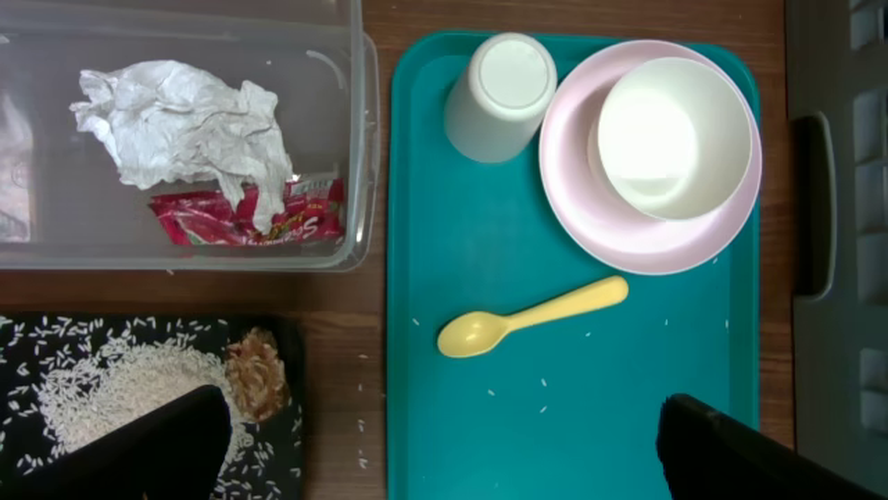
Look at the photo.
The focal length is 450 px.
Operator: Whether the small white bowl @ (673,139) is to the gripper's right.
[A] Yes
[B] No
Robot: A
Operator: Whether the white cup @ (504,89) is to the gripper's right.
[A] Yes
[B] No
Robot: A
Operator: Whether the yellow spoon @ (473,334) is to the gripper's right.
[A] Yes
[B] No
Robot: A
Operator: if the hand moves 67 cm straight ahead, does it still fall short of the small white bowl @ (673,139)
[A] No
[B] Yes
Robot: A
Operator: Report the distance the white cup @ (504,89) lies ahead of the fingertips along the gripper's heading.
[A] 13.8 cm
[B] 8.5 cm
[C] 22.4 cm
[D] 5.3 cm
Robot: C
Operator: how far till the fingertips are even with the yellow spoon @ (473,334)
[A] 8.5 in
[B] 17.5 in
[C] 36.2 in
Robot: A
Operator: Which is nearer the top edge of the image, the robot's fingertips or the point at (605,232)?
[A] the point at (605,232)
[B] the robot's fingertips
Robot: A
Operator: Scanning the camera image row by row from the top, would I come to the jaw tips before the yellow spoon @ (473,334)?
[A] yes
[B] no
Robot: B
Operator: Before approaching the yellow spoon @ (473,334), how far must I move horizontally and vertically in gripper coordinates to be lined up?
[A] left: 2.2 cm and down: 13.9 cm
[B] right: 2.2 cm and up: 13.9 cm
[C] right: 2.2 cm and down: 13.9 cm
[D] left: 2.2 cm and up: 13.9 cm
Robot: C
